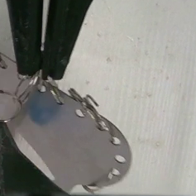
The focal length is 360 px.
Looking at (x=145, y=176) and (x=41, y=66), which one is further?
(x=145, y=176)

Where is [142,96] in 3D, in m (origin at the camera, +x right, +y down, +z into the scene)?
(0.029, -0.001, 0.264)

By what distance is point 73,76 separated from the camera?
242 millimetres

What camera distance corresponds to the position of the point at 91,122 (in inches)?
6.49

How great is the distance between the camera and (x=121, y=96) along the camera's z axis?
0.258m

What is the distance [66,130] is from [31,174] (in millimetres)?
81

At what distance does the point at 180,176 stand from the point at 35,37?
0.655 feet

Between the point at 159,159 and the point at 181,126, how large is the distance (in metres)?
0.028

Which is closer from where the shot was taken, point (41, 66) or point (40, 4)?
point (40, 4)

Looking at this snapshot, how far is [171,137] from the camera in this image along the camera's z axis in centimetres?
27.9

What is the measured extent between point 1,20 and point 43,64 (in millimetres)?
97

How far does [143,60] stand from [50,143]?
0.112 meters

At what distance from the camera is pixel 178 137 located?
281 mm

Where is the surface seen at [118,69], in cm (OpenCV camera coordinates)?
(1.3, -2.0, 25.4)

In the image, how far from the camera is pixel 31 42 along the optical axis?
12.2 centimetres

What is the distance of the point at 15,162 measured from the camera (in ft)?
0.307

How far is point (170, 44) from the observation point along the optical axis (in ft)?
0.872

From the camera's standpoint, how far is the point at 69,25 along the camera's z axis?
117 mm

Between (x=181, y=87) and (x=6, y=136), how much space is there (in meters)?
0.182

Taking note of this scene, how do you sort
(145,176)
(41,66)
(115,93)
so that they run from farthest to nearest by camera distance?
(145,176)
(115,93)
(41,66)

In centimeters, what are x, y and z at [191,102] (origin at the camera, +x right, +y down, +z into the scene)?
(6.3, 0.3, 28.0)

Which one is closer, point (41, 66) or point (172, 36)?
point (41, 66)

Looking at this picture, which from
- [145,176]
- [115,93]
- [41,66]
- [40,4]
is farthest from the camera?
[145,176]
